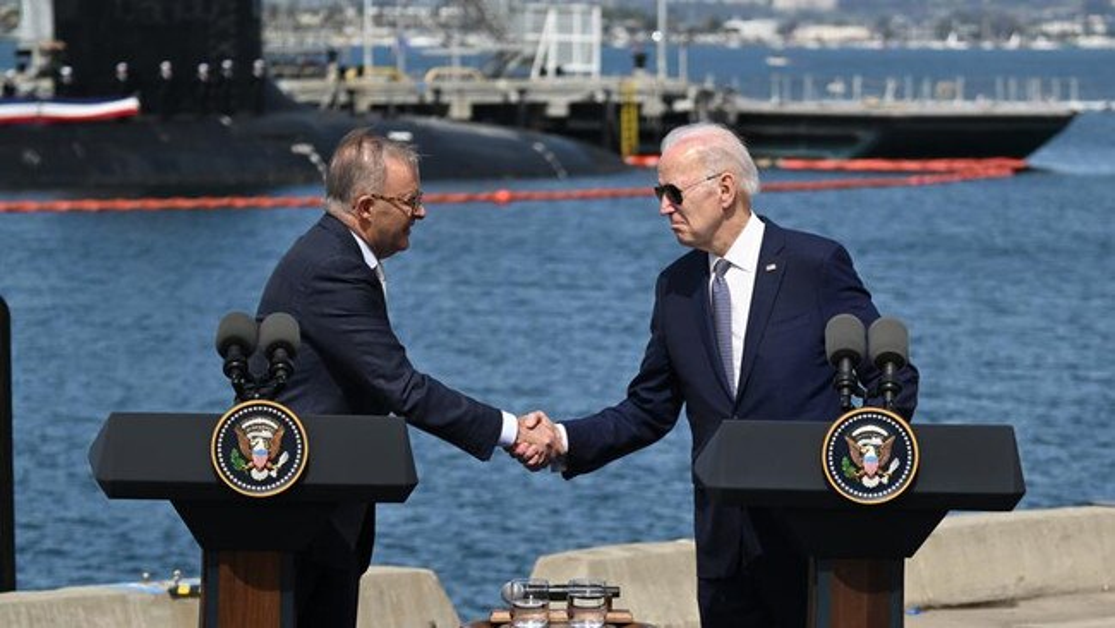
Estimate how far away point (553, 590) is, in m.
12.43
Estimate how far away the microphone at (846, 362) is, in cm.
1112.5
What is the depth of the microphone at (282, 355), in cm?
1118.3
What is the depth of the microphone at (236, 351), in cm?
1111.2
